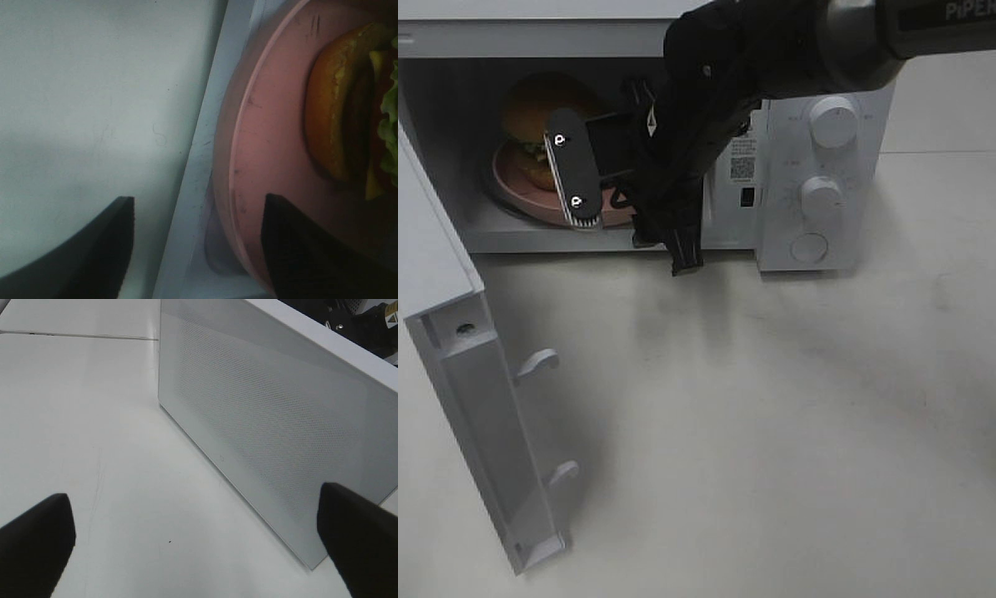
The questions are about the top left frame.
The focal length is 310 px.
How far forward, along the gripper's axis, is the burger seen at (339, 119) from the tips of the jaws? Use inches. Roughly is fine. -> 4 inches.
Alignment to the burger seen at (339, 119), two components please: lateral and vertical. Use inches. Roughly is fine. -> Right 4 inches / up 0 inches.
